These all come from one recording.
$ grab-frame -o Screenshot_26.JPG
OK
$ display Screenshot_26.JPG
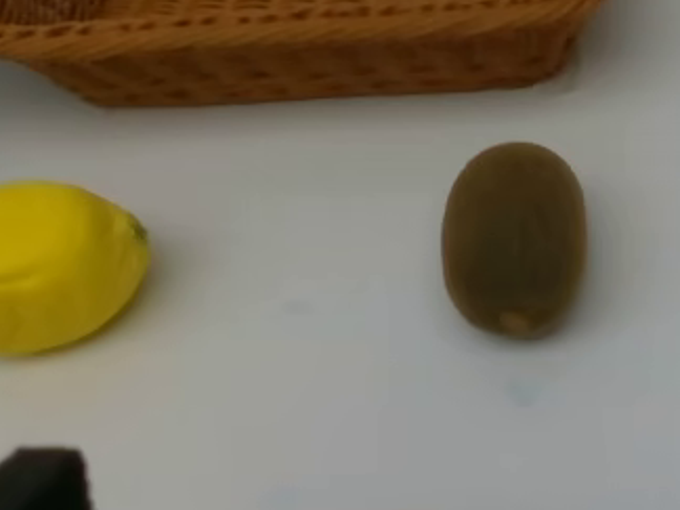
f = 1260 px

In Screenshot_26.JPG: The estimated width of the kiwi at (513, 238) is 5 cm.
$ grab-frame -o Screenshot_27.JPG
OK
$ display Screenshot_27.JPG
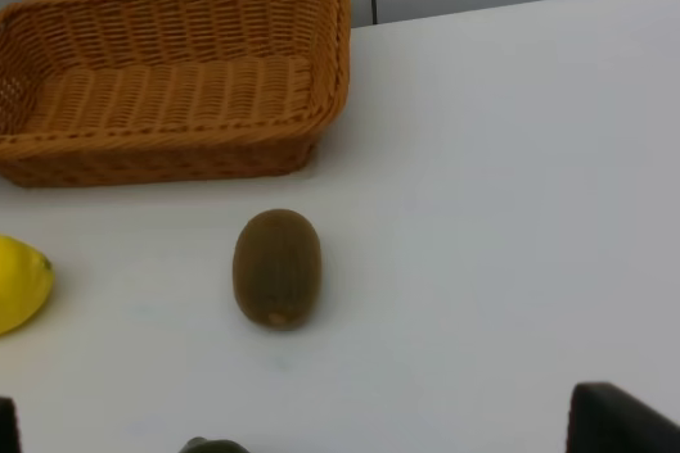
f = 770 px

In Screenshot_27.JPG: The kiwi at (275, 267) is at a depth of 44 cm.
